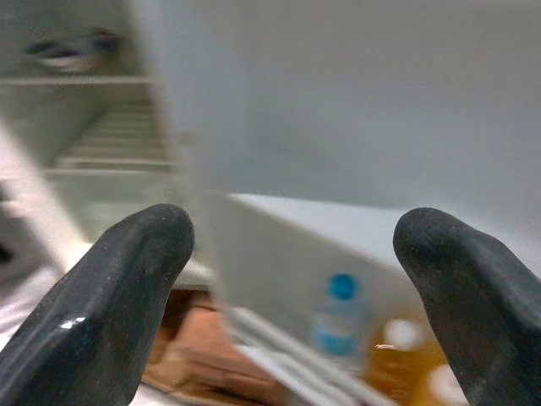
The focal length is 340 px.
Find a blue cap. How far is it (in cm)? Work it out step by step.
Location: (342, 285)
Endpoints: (329, 287), (357, 287)
Size in the image = 357 - 329 = 28 px
True size ~ 3.5 cm
Distance = focal length * true size / size in the image = 340 * 3.5 / 28 = 42.5 cm
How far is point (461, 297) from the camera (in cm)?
7.4
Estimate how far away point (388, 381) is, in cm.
39.5
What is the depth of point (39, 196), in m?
0.650
